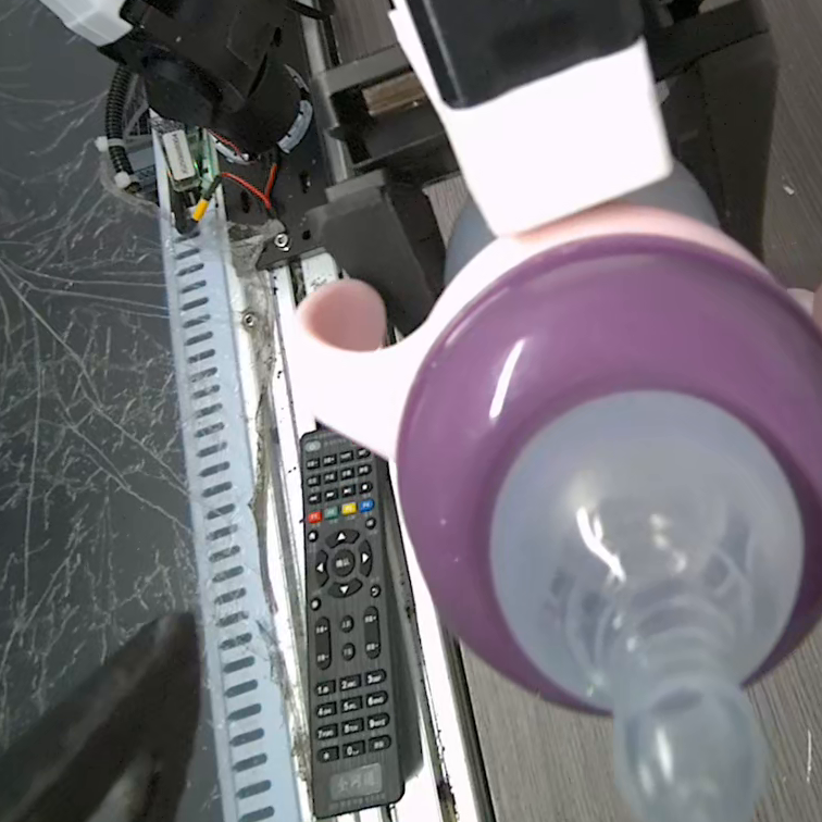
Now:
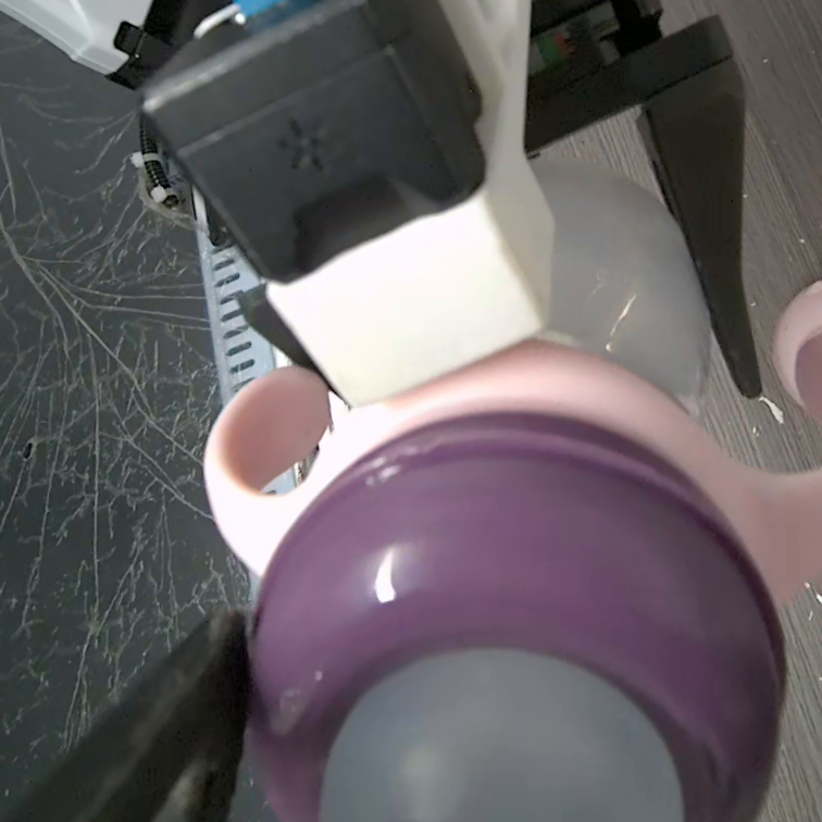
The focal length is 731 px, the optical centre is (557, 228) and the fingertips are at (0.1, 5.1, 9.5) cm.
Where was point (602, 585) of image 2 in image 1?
[735, 346]
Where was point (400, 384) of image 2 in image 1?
[535, 221]
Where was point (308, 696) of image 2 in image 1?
[472, 451]
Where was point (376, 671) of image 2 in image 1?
[540, 418]
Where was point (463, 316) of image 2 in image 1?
[608, 156]
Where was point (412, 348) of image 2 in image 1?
[560, 183]
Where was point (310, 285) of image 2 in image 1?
[488, 111]
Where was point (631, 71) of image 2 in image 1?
[681, 35]
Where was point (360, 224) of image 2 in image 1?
[537, 63]
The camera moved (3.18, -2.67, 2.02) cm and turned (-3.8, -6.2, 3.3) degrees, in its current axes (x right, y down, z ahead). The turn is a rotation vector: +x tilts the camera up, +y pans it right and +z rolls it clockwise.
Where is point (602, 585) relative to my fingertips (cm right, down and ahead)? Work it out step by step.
Same point in image 1: (735, 346)
Lens distortion: small
Corrected for the turn = (735, 346) rotated by (3.8, 6.2, -3.3) degrees = (825, 287)
Disparity in y = 287 − 585 = -298 px
Pixels from centre = 287 − 228 = 59 px
Depth = (focal length × move down − pixels from centre × move ahead) ÷ disparity = (731 × (-2.67) − 59 × 2.02) ÷ (-298) = (-1951.77 − 119.18) ÷ (-298) = -2070.95 ÷ (-298) = 6.9 cm
Right of the camera ≈ 0.4 cm
Down from the camera ≈ 3.2 cm
Offset = (right, down, depth) − fingertips = (0.4, 3.2, 6.9) − (0.1, 5.1, 9.5) = (0.3, -1.9, -2.6) cm
Between the fingers? no
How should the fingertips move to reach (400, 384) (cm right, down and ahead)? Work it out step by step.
Same point in image 1: (535, 221)
Lens distortion: small
Corrected for the turn = (535, 221) rotated by (3.8, 6.2, -3.3) degrees = (612, 171)
Disparity in y = 171 − 384 = -213 px
Pixels from centre = 171 − 228 = -57 px
Depth = (focal length × move down − pixels from centre × move ahead) ÷ disparity = (731 × (-2.67) − (-57) × 2.02) ÷ (-213) = (-1951.77 − (-115.14)) ÷ (-213) = -1836.63 ÷ (-213) = 8.6 cm
Right of the camera = (x − centre x) × depth ÷ focal length = (400 − 557) × 8.6 ÷ 731 = -1.8 cm
Down from the camera = (y − centre y) × depth ÷ focal length = (384 − 228) × 8.6 ÷ 731 = 1.8 cm
Offset = (right, down, depth) − fingertips = (-1.8, 1.8, 8.6) − (0.1, 5.1, 9.5) = (-1.9, -3.3, -0.9) cm
Between the fingers? no
